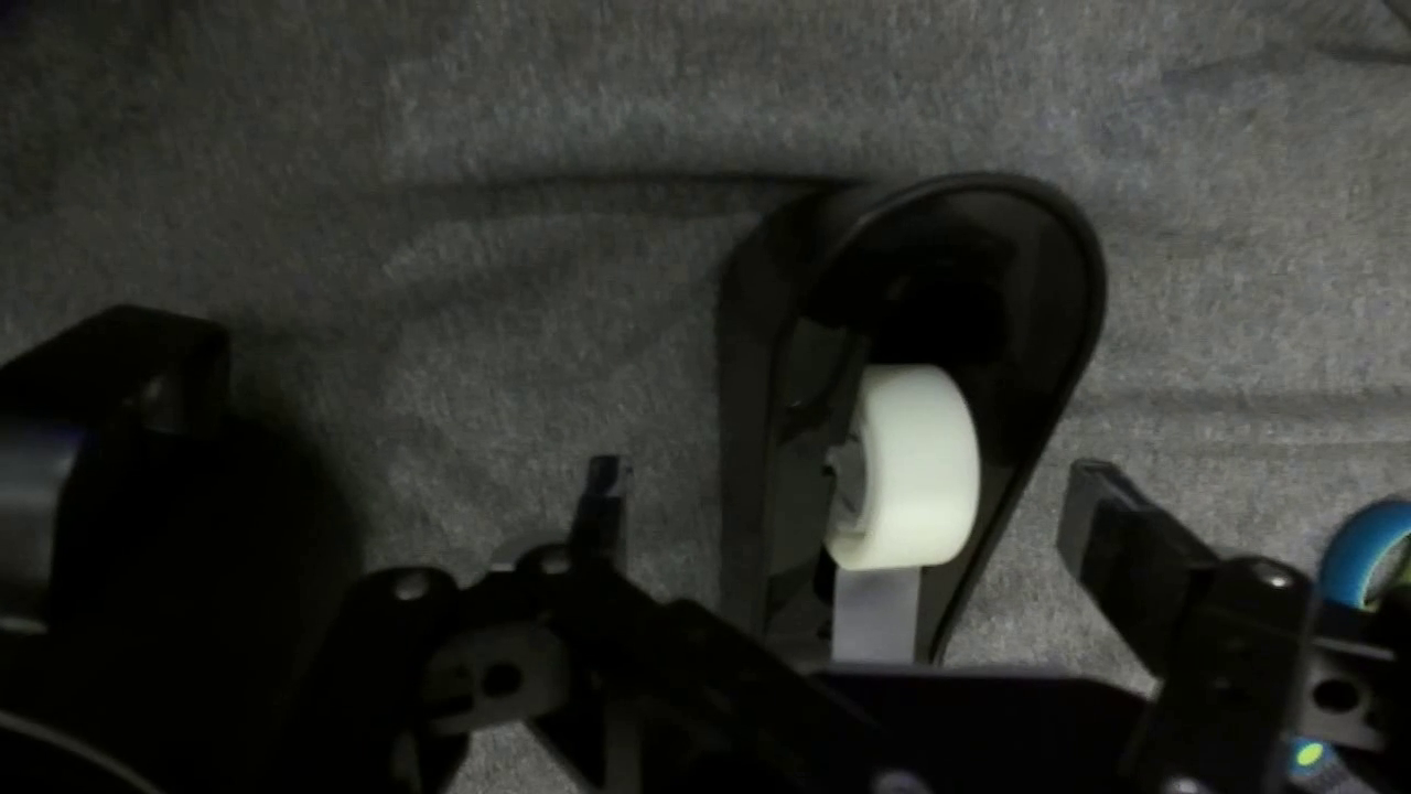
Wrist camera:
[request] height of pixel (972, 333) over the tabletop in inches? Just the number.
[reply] 2.4
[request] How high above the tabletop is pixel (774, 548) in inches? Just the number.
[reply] 2.1
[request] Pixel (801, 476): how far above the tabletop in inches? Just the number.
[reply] 2.2
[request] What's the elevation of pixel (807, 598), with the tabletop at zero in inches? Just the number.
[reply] 2.0
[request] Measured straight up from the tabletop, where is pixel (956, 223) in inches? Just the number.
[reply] 2.7
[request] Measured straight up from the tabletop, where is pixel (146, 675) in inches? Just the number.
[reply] 3.5
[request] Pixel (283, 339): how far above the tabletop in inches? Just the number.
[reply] 0.0
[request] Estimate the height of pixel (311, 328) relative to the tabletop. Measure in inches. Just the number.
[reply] 0.0
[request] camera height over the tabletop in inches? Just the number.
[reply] 7.7
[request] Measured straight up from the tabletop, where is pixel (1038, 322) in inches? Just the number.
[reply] 2.6
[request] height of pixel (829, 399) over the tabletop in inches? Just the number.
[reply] 2.3
